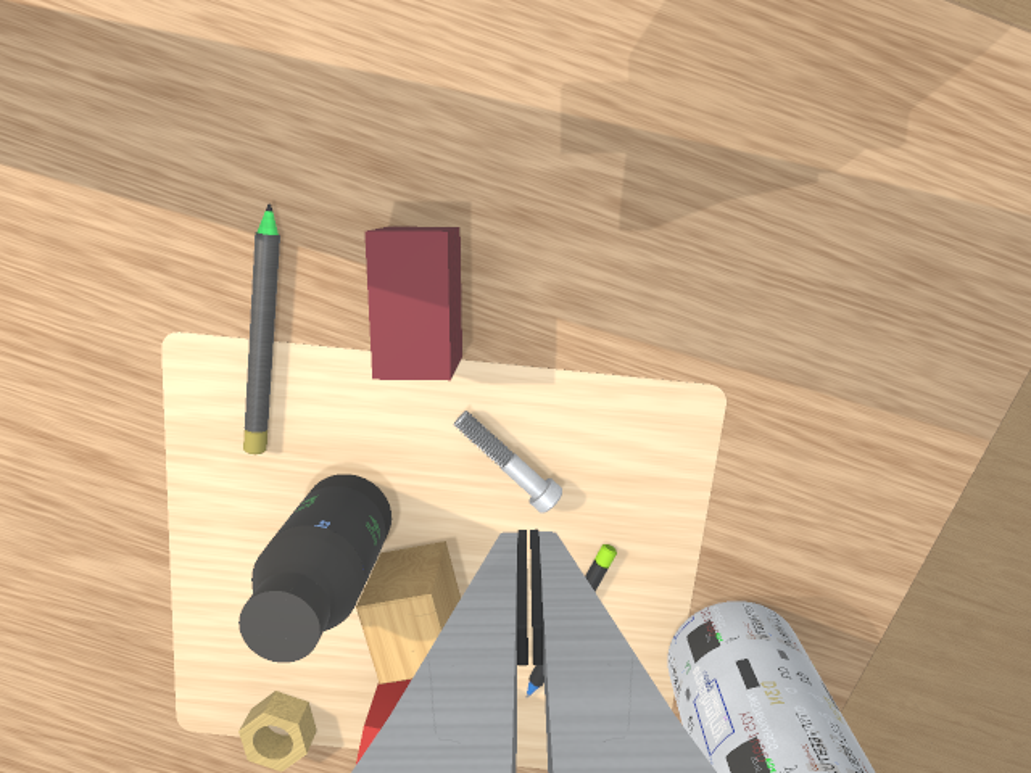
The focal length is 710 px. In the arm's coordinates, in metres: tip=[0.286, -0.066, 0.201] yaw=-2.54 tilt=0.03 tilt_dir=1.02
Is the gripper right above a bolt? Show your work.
Bolt: at (511, 464)
Where the gripper would land: (537, 330)
Error right in the picture ≈ -0.012 m
Error up in the picture ≈ -0.060 m
Picture right, in the arm's axes = (cos(yaw), sin(yaw)) = (cos(-2.54), sin(-2.54)) = (-0.824, -0.566)
Picture up, in the arm's axes = (-sin(yaw), cos(yaw)) = (0.566, -0.824)
Move = error right * picture right + error up * picture up = -0.012 * (-0.824, -0.566) + (-0.060) * (0.566, -0.824) = (-0.024, 0.056) m
New position = tip + move = (0.286, -0.066) + (-0.024, 0.056) = (0.262, -0.010) m
Distance to move = sqrt((-0.024)^2 + 0.056^2) = 0.061 m
Lined up (within 0.02 m)? 0.061 >= 0.02, so no
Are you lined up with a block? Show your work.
Block: at (414, 301)
Where the gripper would land: (537, 330)
Error right in the picture ≈ -0.047 m
Error up in the picture ≈ 0.020 m
Picture right, in the arm's axes = (cos(yaw), sin(yaw)) = (cos(-2.54), sin(-2.54)) = (-0.824, -0.566)
Picture up, in the arm's axes = (-sin(yaw), cos(yaw)) = (0.566, -0.824)
Move = error right * picture right + error up * picture up = -0.047 * (-0.824, -0.566) + 0.020 * (0.566, -0.824) = (0.050, 0.010) m
New position = tip + move = (0.286, -0.066) + (0.050, 0.010) = (0.336, -0.056) m
Distance to move = sqrt(0.050^2 + 0.010^2) = 0.051 m
Lined up (within 0.02 m)? 0.051 >= 0.02, so no
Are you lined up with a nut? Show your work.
Nut: at (274, 743)
Where the gripper would land: (537, 330)
Error right in the picture ≈ -0.142 m
Error up in the picture ≈ -0.221 m
Picture right, in the arm's axes = (cos(yaw), sin(yaw)) = (cos(-2.54), sin(-2.54)) = (-0.824, -0.566)
Picture up, in the arm's axes = (-sin(yaw), cos(yaw)) = (0.566, -0.824)
Move = error right * picture right + error up * picture up = -0.142 * (-0.824, -0.566) + (-0.221) * (0.566, -0.824) = (-0.008, 0.262) m
New position = tip + move = (0.286, -0.066) + (-0.008, 0.262) = (0.278, 0.196) m
Distance to move = sqrt((-0.008)^2 + 0.262^2) = 0.262 m
Lined up (within 0.02 m)? 0.262 >= 0.02, so no
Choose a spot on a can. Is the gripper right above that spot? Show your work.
Can: at (757, 696)
Where the gripper would land: (537, 330)
Error right in the picture ≈ 0.089 m
Error up in the picture ≈ -0.136 m
Picture right, in the arm's axes = (cos(yaw), sin(yaw)) = (cos(-2.54), sin(-2.54)) = (-0.824, -0.566)
Picture up, in the arm's axes = (-sin(yaw), cos(yaw)) = (0.566, -0.824)
Move = error right * picture right + error up * picture up = 0.089 * (-0.824, -0.566) + (-0.136) * (0.566, -0.824) = (-0.150, 0.062) m
New position = tip + move = (0.286, -0.066) + (-0.150, 0.062) = (0.136, -0.004) m
Distance to move = sqrt((-0.150)^2 + 0.062^2) = 0.162 m
Lined up (within 0.02 m)? 0.162 >= 0.02, so no
